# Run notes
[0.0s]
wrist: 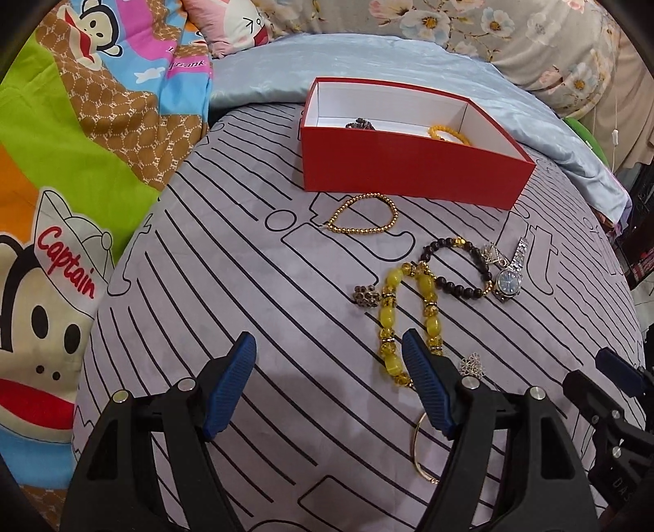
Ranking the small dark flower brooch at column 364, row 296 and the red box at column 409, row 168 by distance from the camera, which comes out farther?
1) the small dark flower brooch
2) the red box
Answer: 2)
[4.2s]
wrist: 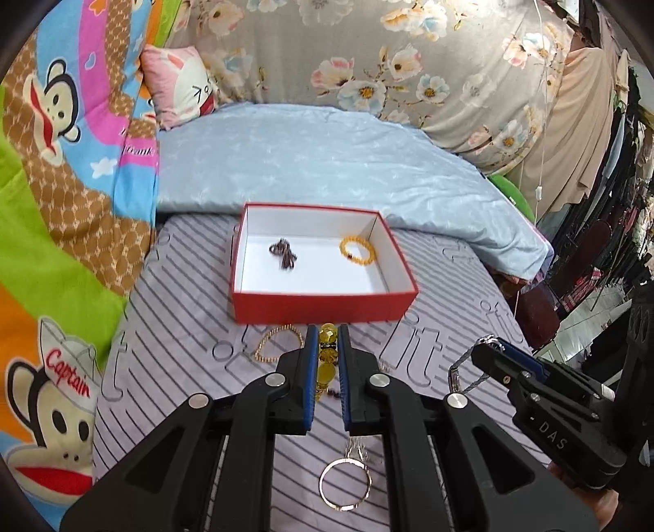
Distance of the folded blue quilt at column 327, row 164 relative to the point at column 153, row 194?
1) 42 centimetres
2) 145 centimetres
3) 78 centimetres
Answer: 1)
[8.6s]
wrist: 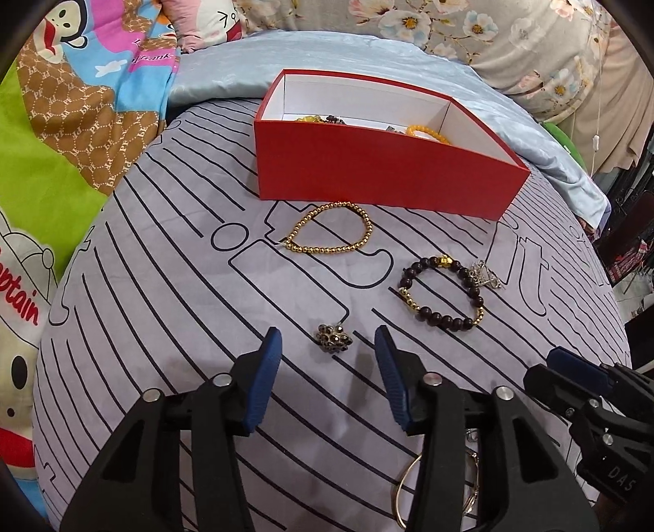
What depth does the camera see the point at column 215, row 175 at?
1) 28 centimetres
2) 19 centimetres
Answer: 2)
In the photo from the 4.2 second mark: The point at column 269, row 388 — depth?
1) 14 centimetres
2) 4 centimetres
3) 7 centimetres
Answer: 3)
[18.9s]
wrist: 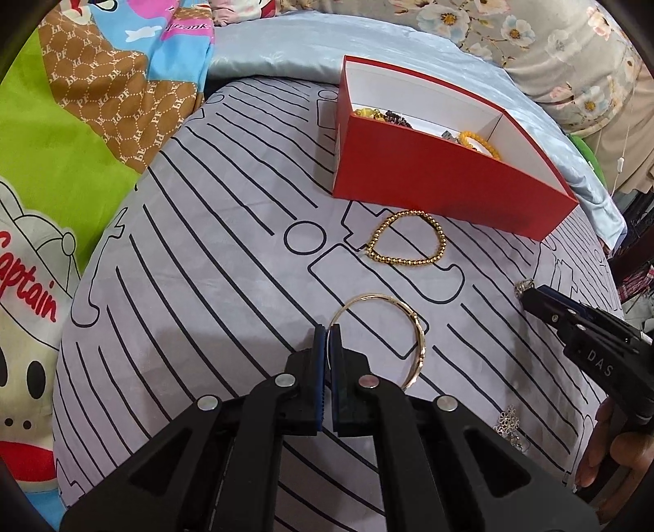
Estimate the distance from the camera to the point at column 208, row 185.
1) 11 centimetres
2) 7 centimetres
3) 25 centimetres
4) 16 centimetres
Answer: 4)
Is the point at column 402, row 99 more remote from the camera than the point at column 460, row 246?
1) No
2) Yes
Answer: 2)
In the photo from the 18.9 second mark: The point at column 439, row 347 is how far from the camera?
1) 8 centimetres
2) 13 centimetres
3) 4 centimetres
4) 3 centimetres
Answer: 2)
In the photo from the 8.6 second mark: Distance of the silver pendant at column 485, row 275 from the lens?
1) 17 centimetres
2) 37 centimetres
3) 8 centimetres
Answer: 1)
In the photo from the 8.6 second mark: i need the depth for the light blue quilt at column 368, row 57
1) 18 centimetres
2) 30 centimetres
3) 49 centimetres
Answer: 3)
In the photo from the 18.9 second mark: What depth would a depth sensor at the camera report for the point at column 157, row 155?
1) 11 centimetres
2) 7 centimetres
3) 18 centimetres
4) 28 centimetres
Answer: 3)
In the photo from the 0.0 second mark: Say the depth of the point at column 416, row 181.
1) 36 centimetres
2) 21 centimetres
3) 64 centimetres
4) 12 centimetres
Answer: 2)
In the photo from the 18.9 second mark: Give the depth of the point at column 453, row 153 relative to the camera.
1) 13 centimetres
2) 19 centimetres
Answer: 1)
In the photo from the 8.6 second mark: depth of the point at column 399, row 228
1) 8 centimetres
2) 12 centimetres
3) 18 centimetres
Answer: 3)
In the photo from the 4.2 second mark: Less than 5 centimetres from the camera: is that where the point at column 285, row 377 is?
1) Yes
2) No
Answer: 2)
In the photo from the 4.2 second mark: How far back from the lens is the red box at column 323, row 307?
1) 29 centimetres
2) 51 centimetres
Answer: 1)
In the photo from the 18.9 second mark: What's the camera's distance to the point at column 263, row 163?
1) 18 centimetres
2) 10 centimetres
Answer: 1)
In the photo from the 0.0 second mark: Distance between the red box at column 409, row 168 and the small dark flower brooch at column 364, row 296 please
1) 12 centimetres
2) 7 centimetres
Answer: 1)
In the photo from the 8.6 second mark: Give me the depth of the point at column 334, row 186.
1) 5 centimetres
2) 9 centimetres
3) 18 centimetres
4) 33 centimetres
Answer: 3)
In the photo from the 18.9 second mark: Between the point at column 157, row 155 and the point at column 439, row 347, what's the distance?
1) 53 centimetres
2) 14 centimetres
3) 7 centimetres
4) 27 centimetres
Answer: 4)
